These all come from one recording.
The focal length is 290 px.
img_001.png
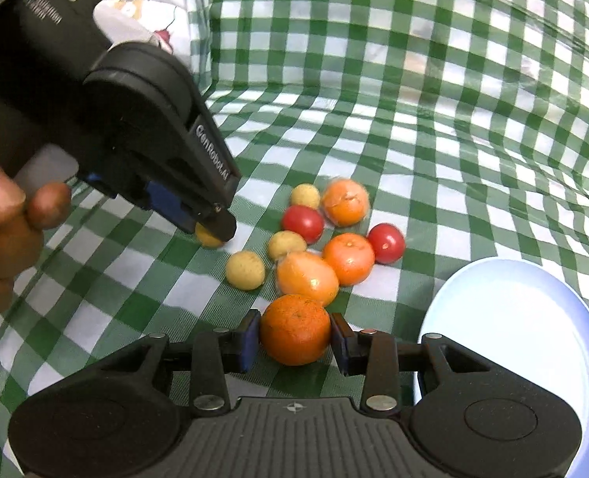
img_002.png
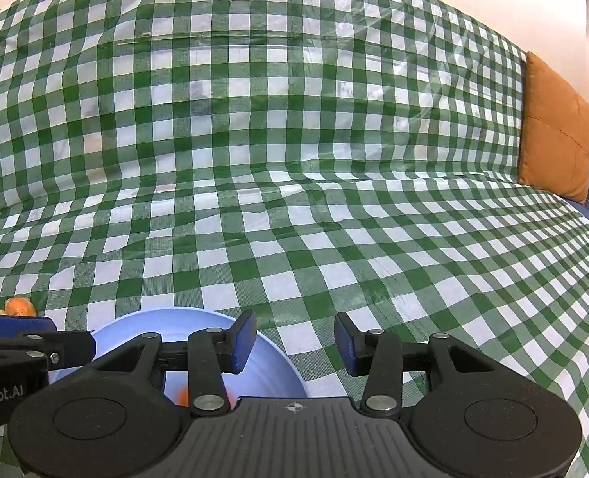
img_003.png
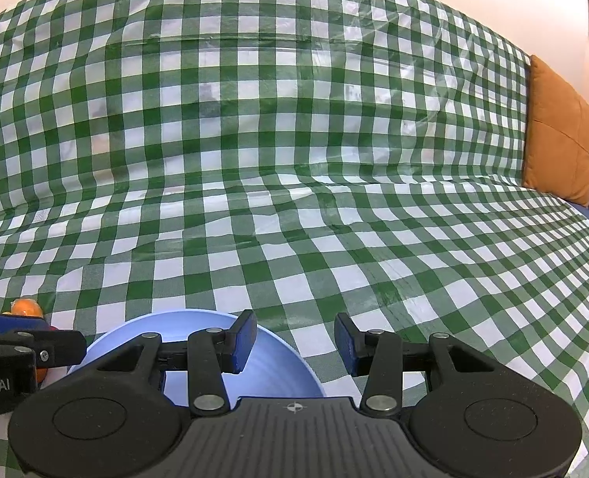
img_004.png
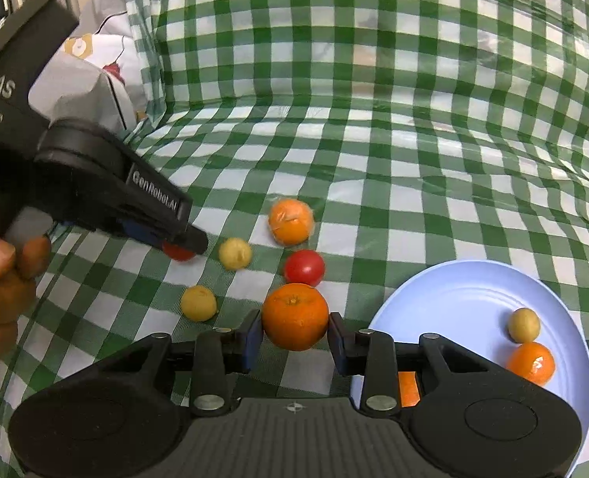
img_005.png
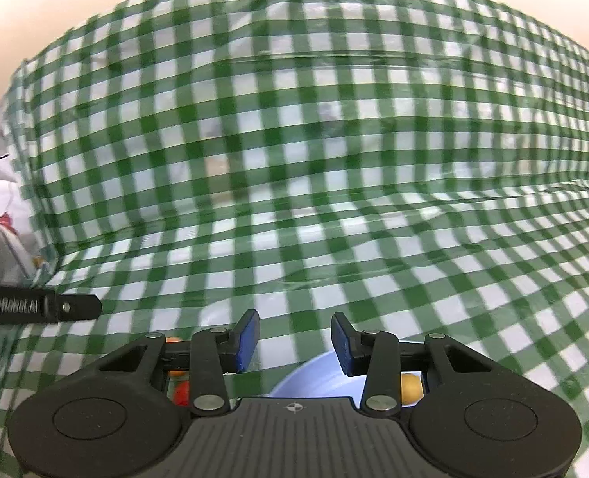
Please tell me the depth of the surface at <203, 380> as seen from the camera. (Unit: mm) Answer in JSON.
{"answer_mm": 64}
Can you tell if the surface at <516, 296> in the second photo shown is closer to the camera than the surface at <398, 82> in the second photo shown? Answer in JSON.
{"answer": true}
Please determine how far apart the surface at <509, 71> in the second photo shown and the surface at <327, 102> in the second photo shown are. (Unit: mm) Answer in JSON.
{"answer_mm": 611}
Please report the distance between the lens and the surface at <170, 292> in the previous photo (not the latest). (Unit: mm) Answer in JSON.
{"answer_mm": 225}
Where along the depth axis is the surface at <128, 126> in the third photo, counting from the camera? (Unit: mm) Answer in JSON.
{"answer_mm": 377}
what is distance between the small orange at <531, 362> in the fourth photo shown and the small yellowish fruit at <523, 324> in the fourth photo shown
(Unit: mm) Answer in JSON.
{"answer_mm": 35}
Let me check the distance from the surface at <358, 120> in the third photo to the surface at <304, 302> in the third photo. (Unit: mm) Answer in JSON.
{"answer_mm": 360}
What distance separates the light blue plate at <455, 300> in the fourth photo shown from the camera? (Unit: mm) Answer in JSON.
{"answer_mm": 194}
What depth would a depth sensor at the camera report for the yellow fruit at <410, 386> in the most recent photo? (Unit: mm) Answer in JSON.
{"answer_mm": 185}
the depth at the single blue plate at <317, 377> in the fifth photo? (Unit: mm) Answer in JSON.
{"answer_mm": 217}
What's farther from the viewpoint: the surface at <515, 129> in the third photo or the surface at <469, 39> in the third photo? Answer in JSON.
{"answer": "surface at <515, 129> in the third photo"}
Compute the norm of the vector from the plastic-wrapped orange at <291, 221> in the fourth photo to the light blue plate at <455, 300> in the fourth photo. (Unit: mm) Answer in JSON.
{"answer_mm": 143}
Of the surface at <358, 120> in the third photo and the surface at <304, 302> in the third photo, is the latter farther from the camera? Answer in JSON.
{"answer": false}
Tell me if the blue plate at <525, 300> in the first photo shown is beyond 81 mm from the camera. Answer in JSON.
{"answer": true}
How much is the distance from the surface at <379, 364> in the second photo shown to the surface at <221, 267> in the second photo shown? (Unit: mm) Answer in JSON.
{"answer_mm": 244}
